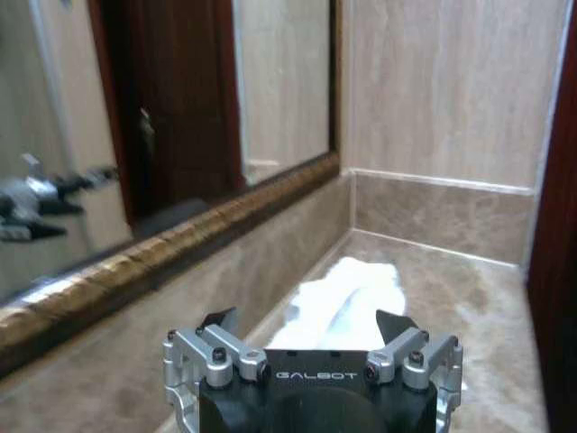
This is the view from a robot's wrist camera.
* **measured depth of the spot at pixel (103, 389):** 28 centimetres
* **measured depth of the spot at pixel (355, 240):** 72 centimetres
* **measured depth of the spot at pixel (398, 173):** 70 centimetres
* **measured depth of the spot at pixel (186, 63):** 108 centimetres
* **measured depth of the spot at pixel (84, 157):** 144 centimetres
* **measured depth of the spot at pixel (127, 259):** 27 centimetres
